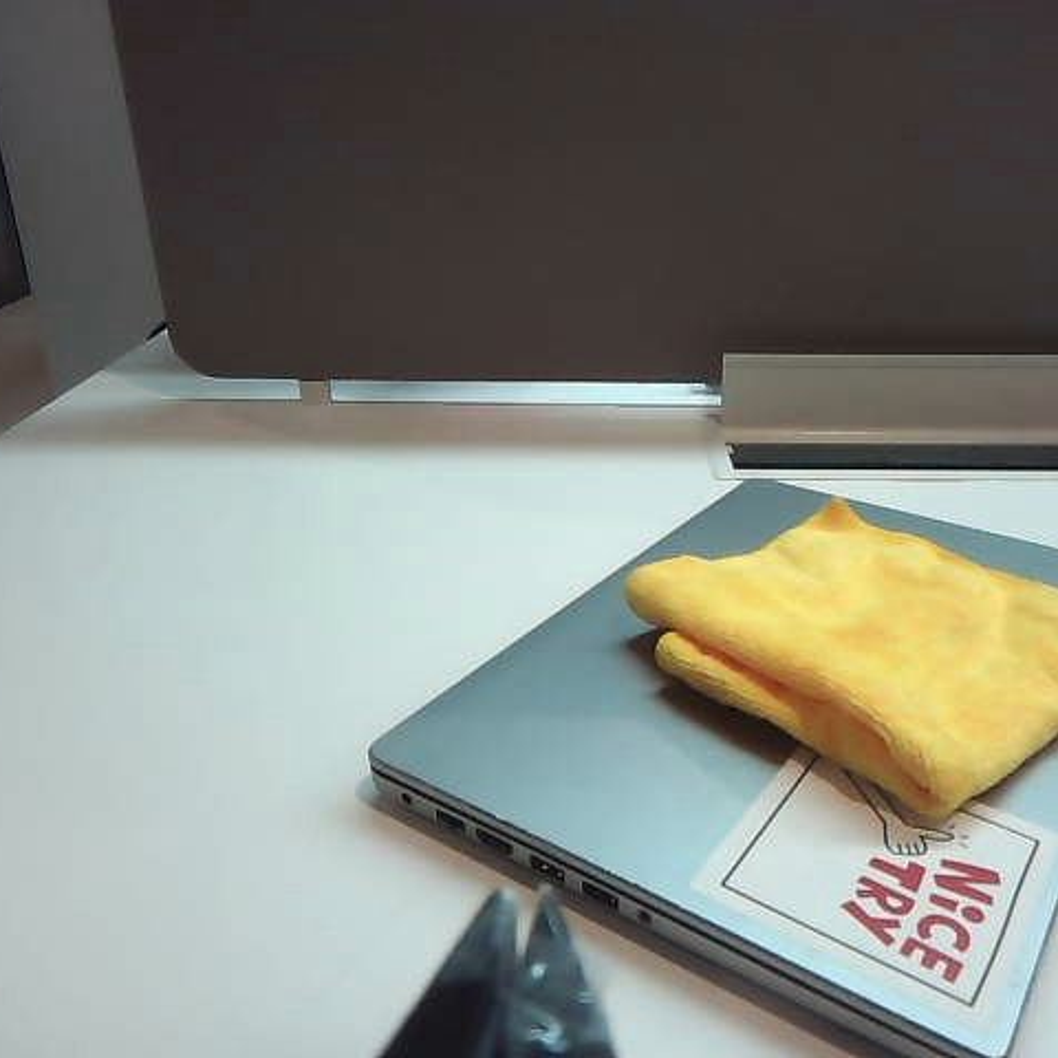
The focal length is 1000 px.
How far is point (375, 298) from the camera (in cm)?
77.2
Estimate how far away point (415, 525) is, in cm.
59.7
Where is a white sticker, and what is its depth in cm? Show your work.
Position in the image: (893, 891)
Opposite edges: (756, 802), (1019, 932)
Size in the image = sqrt((1019 - 756)**2 + (932 - 802)**2) = 293 px
Physical size ~ 8.8 cm
Depth = focal length * physical size / size in the image = 1000 * 8.8 / 293 = 30.0 cm
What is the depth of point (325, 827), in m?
0.358
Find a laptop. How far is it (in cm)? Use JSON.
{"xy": [649, 799], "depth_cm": 34.3}
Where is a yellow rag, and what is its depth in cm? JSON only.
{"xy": [926, 666], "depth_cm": 38.2}
